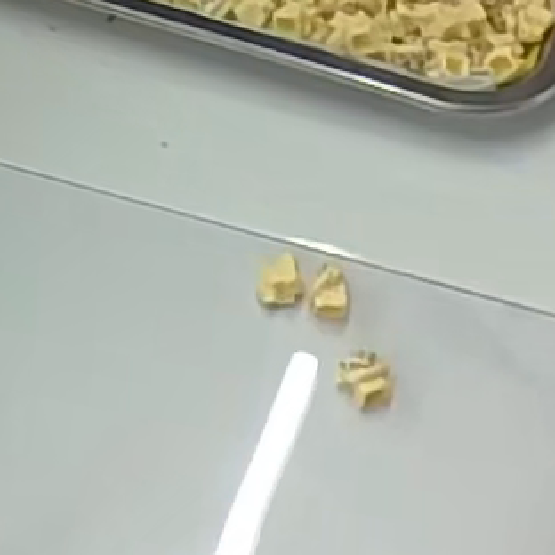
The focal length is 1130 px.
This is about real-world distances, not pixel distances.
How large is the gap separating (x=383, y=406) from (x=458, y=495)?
0.111 ft

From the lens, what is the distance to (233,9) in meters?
0.435

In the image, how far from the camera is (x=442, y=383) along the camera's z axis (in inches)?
13.96

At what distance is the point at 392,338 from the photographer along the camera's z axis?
362 millimetres

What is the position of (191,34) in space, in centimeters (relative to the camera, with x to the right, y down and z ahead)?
(-3.3, -9.3, 42.8)

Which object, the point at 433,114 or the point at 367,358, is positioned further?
the point at 433,114

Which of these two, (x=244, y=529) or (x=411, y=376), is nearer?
(x=244, y=529)

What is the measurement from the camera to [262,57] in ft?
1.379

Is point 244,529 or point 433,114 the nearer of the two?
point 244,529

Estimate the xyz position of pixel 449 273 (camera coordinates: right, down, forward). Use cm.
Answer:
(5.8, -0.2, 38.5)

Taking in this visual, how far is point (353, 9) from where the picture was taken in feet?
1.431

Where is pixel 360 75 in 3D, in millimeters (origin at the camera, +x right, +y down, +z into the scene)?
(31, -75, 414)

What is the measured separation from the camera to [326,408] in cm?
34.8

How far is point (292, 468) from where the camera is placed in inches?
13.14

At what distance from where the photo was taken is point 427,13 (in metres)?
0.425

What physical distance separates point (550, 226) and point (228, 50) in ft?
0.446

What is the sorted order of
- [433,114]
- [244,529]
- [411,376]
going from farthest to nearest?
[433,114]
[411,376]
[244,529]

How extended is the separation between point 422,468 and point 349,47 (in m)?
0.166

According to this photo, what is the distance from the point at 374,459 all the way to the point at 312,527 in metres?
0.029

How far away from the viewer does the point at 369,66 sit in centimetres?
41.8

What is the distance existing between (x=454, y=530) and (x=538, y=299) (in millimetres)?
88

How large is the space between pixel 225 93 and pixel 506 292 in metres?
0.132

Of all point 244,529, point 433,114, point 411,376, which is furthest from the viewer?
point 433,114
